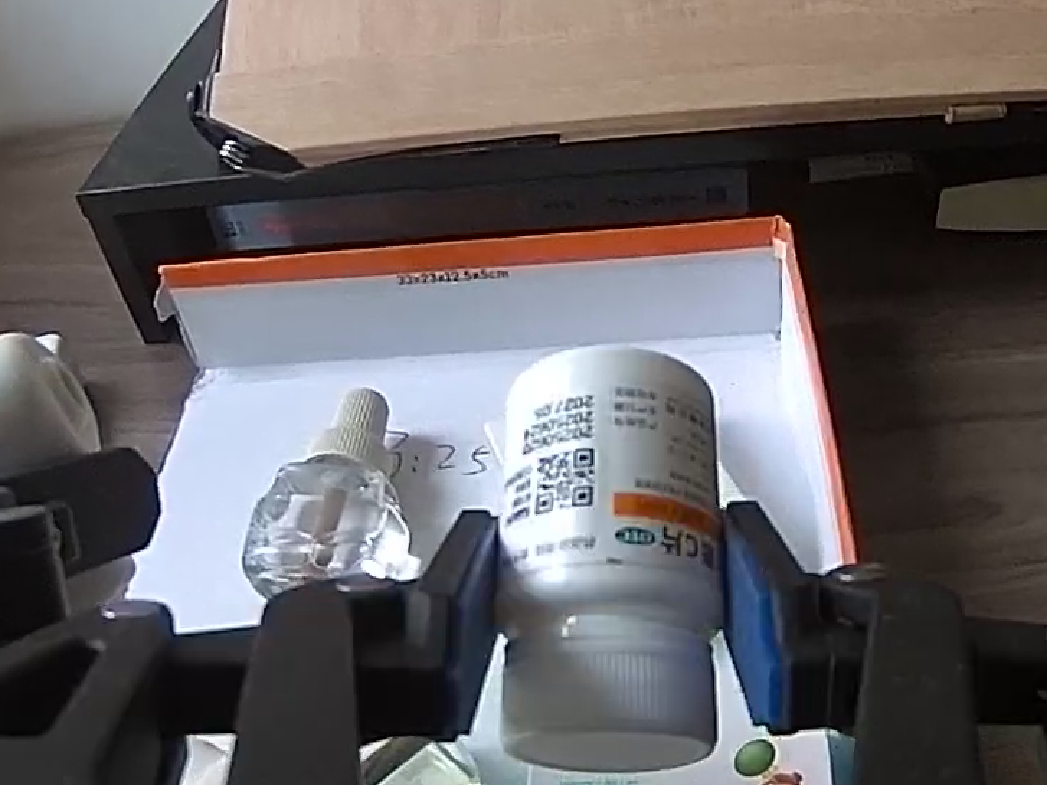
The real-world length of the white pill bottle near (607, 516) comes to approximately 0.053 m.
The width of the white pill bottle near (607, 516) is 0.026 m.
